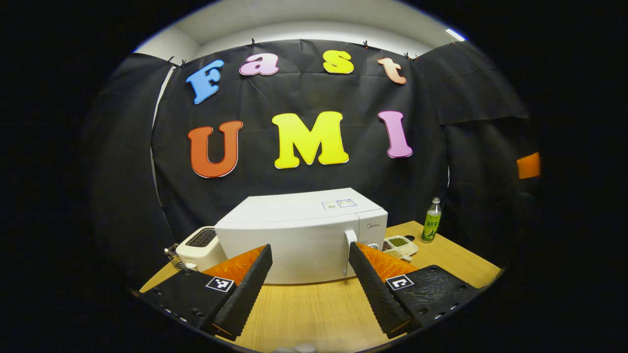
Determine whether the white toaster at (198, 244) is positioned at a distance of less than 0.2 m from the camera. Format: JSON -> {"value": false}
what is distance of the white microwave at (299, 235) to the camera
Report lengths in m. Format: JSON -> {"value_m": 0.311}
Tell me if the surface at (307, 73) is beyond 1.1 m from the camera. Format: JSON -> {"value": false}
